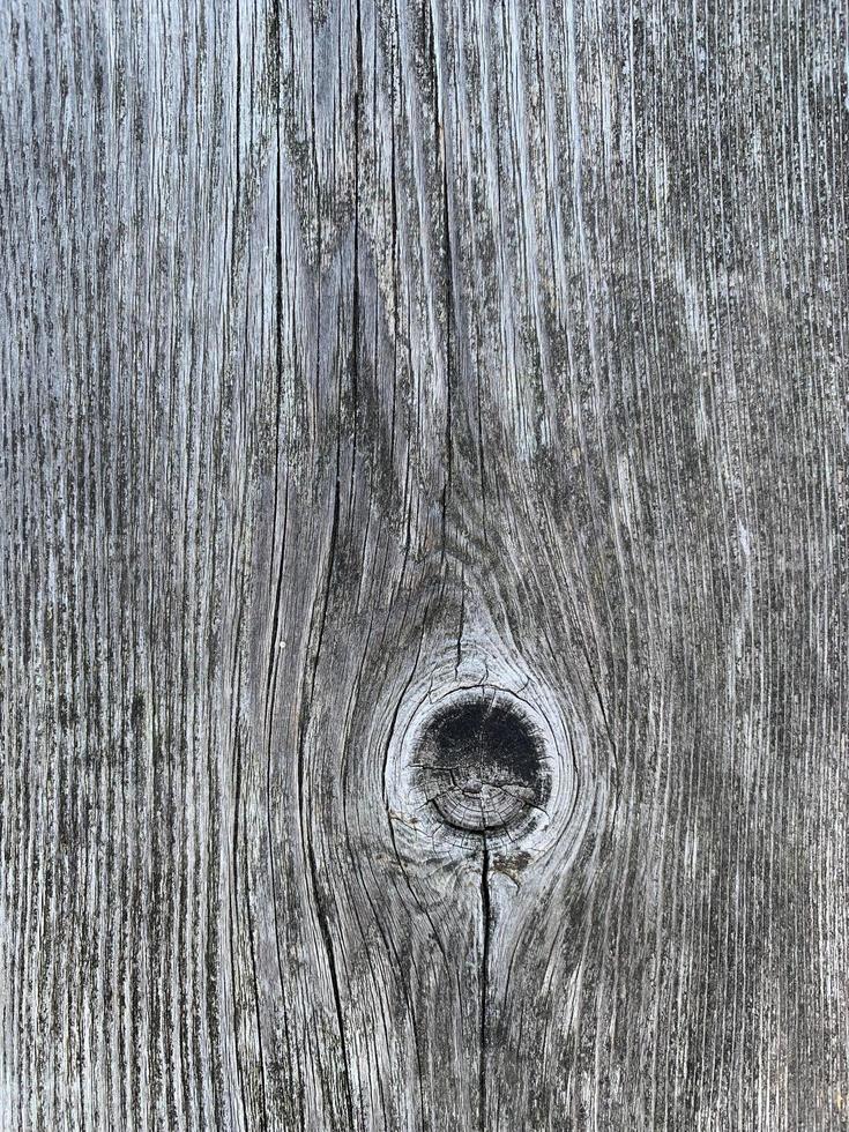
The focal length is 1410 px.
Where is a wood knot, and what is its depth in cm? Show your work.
Pixel: (482, 761)
Edge pixels: (462, 691), (501, 831)
Span in pixels = sqrt((501 - 462)^2 + (831 - 691)^2) = 145 px
Physical span: about 2.9 cm
Distance from the camera = focal length * physical span / span in pixels = 1410 * 2.9 / 145 = 28.2 cm
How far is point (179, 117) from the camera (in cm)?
28.1
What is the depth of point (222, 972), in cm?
28.5
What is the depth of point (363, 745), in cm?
28.4
